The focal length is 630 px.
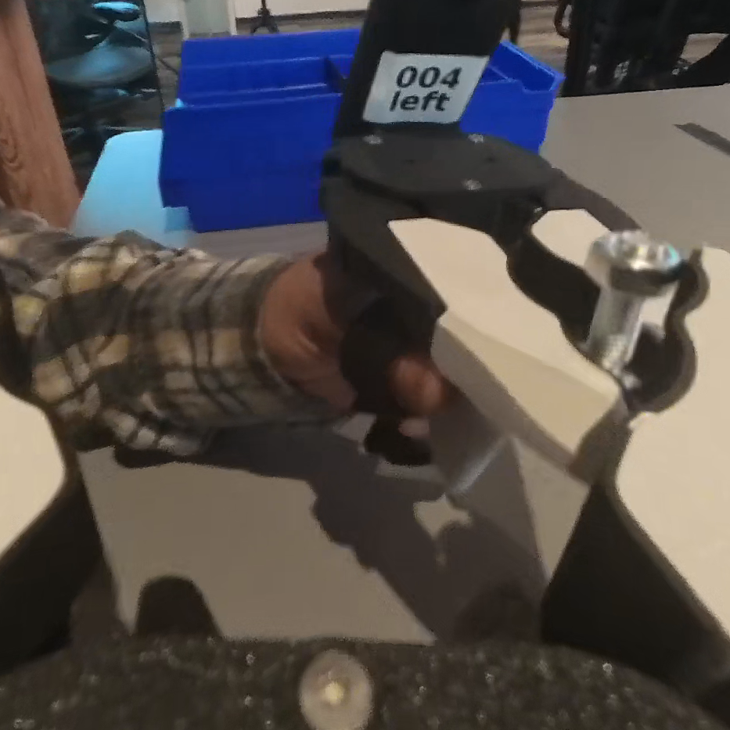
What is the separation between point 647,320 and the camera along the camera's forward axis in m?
0.150

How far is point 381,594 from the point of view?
0.255m

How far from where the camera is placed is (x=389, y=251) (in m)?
0.163

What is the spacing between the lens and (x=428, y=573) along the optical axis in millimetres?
261

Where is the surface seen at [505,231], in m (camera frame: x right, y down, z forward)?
(0.045, -0.045, 0.198)

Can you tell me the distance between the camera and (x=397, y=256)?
16.2 centimetres

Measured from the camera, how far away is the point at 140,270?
277 mm

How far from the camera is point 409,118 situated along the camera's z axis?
0.714ft

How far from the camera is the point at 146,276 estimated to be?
0.896ft

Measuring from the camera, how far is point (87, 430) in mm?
298
